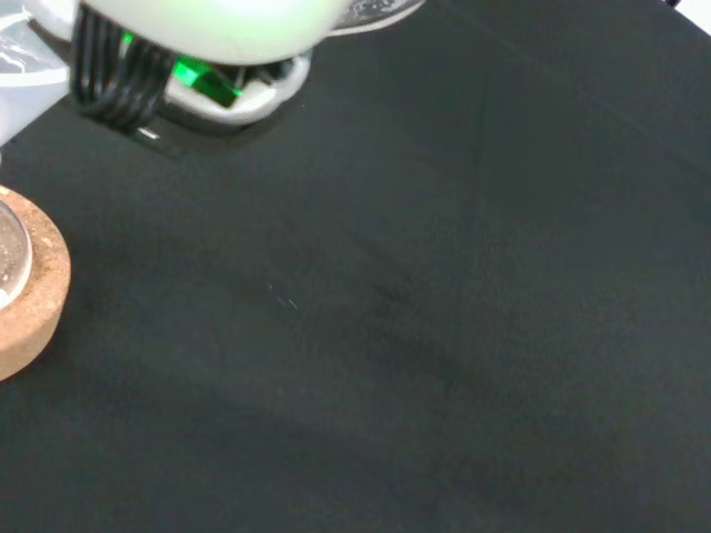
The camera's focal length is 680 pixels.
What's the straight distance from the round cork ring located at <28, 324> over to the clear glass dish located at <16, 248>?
Best guess: 29 millimeters.

